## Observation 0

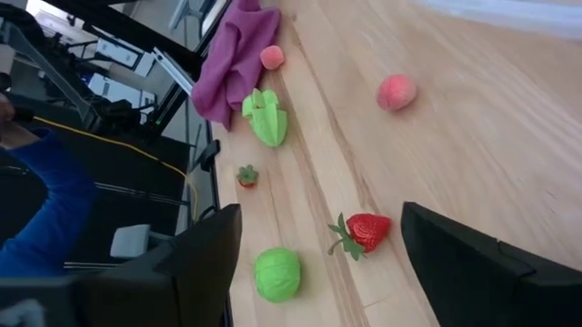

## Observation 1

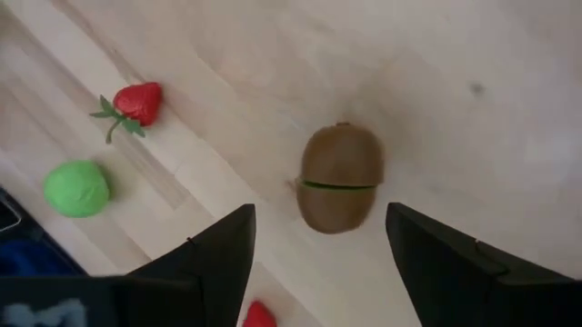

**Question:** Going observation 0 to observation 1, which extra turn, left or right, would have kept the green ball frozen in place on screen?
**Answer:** left

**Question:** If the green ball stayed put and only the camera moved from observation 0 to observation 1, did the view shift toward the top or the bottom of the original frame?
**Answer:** the bottom

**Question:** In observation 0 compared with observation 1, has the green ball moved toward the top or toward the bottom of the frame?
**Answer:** toward the bottom

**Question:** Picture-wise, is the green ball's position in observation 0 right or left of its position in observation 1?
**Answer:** right

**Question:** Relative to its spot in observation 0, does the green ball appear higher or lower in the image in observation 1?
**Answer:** higher

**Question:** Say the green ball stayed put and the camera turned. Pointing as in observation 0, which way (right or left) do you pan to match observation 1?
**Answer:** right

